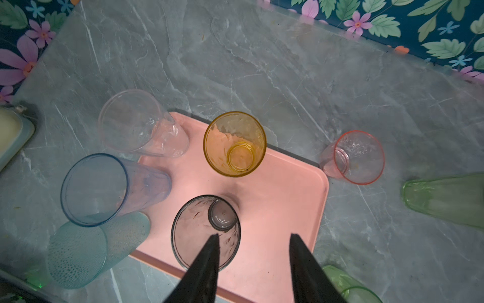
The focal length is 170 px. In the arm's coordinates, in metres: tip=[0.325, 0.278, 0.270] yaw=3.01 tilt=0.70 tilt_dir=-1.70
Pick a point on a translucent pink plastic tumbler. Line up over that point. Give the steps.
Translucent pink plastic tumbler: pixel (343, 157)
Where the gripper would land: (250, 206)
Gap right in the image ≈ 0.199 m
Gap up in the image ≈ 0.097 m
Image right, in the arm's axes = (cos(yaw), sin(yaw)) = (cos(3.01), sin(3.01)) = (-0.991, 0.131)
Image up, in the arm's axes = (-sin(yaw), cos(yaw)) = (-0.131, -0.991)
Move = gap right · image right + gap up · image up = 0.199 · (-0.991, 0.131) + 0.097 · (-0.131, -0.991) = (-0.210, -0.070) m
Goal = tip + move = (0.325, 0.278) + (-0.210, -0.070) = (0.115, 0.208) m
Distance to move = √((-0.210)² + (-0.070)²) = 0.221 m
Lined up already (within 0.02 m)? 0.221 ≥ 0.02, so no
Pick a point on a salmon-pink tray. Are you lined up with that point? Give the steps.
Salmon-pink tray: pixel (279, 196)
Where the gripper would land: (250, 206)
Gap right in the image ≈ 0.061 m
Gap up in the image ≈ 0.020 m
Image right, in the arm's axes = (cos(yaw), sin(yaw)) = (cos(3.01), sin(3.01)) = (-0.991, 0.131)
Image up, in the arm's axes = (-sin(yaw), cos(yaw)) = (-0.131, -0.991)
Move = gap right · image right + gap up · image up = 0.061 · (-0.991, 0.131) + 0.020 · (-0.131, -0.991) = (-0.063, -0.012) m
Goal = tip + move = (0.325, 0.278) + (-0.063, -0.012) = (0.262, 0.266) m
Distance to move = √((-0.063)² + (-0.012)²) = 0.064 m
Lined up (within 0.02 m)? 0.064 ≥ 0.02, so no
